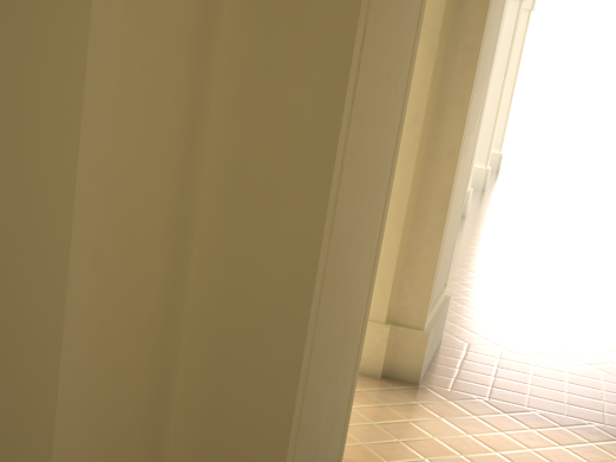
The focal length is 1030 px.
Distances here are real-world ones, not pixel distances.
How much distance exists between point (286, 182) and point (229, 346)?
63 centimetres

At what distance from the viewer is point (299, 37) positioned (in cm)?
346

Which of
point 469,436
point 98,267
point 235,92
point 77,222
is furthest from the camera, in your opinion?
point 469,436

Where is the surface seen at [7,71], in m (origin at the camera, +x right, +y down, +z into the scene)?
(-0.76, -0.40, 2.64)

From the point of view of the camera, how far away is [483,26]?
7.71 meters

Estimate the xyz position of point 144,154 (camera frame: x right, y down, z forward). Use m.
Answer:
(-0.48, -0.22, 3.05)

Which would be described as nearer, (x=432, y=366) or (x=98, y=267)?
(x=98, y=267)

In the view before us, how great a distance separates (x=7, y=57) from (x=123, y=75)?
315 mm

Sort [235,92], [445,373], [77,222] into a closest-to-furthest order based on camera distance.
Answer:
1. [77,222]
2. [235,92]
3. [445,373]

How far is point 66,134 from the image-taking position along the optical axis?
2.62m

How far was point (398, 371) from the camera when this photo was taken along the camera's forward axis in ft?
26.8

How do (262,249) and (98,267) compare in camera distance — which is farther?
(262,249)

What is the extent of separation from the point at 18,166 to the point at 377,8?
4.96 feet

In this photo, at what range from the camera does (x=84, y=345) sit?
286 cm

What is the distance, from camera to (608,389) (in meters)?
8.81

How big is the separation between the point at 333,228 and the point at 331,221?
0.24ft

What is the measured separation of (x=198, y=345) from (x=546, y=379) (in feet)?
18.7

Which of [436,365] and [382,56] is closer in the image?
[382,56]

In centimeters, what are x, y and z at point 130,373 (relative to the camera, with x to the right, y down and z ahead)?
(-57, 46, 326)

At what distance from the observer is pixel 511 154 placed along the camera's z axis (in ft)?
96.4

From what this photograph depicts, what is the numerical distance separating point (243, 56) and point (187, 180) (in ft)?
1.48

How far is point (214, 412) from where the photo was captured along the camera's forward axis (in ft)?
12.2

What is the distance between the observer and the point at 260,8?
3.48 meters
